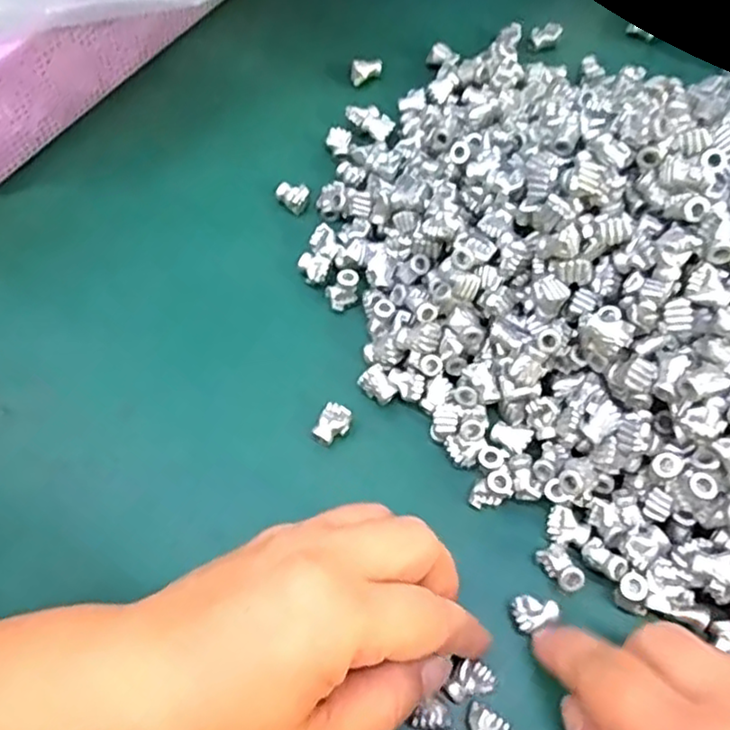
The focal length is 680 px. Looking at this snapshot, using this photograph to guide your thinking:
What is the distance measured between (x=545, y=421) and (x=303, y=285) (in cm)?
13.3

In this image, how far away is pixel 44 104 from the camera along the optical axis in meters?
0.35

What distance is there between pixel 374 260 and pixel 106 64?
0.633 ft

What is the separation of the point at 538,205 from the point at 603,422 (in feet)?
0.30

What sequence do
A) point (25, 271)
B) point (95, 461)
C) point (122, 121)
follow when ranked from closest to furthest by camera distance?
1. point (95, 461)
2. point (25, 271)
3. point (122, 121)

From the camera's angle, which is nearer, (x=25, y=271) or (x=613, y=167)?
(x=613, y=167)

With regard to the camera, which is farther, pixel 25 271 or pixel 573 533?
pixel 25 271

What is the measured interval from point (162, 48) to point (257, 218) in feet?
0.46

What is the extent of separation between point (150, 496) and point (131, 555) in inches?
0.97

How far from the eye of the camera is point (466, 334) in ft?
0.94

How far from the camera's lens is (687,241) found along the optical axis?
0.816 ft

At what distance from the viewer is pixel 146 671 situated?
19.5cm

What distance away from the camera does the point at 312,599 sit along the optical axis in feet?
0.64

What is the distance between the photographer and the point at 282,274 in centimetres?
33.6

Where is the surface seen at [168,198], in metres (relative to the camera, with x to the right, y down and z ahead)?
(-0.104, -0.089, 0.362)

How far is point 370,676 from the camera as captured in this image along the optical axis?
0.21 m

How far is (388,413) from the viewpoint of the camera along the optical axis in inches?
11.77

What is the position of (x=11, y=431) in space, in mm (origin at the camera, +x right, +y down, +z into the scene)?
(-157, 29, 302)

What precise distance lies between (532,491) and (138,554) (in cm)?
16.0

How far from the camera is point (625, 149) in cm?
27.4

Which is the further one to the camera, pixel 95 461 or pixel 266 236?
pixel 266 236

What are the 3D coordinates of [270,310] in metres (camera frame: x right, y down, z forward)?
(-0.046, -0.027, 0.331)

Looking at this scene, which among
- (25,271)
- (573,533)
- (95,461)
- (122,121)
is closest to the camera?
(573,533)
